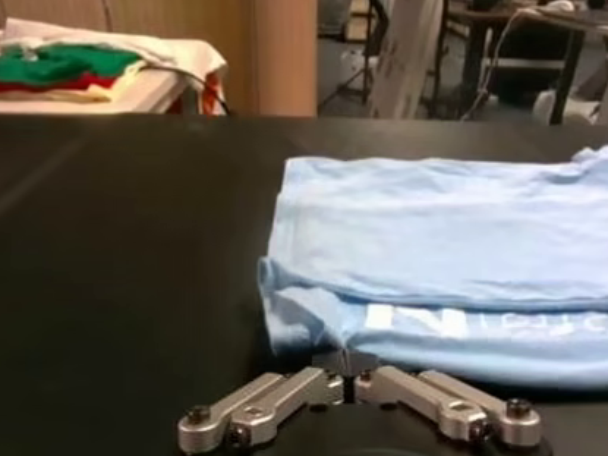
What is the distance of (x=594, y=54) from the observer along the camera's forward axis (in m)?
2.811

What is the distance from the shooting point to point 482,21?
203.4cm

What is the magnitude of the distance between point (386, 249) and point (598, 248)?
15.9cm

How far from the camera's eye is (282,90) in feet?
5.603

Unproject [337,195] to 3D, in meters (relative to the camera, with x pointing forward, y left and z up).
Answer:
(0.419, -0.030, 0.028)

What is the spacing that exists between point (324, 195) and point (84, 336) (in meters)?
0.219

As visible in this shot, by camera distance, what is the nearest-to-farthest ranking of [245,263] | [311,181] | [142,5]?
1. [245,263]
2. [311,181]
3. [142,5]

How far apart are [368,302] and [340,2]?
18.381 ft

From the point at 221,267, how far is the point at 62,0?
1698 millimetres

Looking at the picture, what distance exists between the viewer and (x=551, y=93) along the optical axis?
2.934 metres

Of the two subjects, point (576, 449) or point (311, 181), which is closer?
point (576, 449)

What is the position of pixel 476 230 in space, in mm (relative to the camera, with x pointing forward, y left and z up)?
(370, -135, -2)

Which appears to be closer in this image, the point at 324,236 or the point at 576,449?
the point at 576,449

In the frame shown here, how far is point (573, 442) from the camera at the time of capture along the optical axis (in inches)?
8.45

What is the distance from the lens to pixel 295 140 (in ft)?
1.825

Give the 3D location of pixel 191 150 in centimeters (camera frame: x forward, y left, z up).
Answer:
(52.5, 12.1, 8.3)

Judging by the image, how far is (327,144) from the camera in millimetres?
547

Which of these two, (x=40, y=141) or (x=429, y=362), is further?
(x=40, y=141)

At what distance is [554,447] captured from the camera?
0.697 ft

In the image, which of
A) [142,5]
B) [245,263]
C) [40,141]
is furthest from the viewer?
[142,5]

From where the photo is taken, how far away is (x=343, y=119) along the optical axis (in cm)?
61.7

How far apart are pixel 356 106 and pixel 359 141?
9.992 ft

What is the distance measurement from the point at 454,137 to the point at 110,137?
0.399m
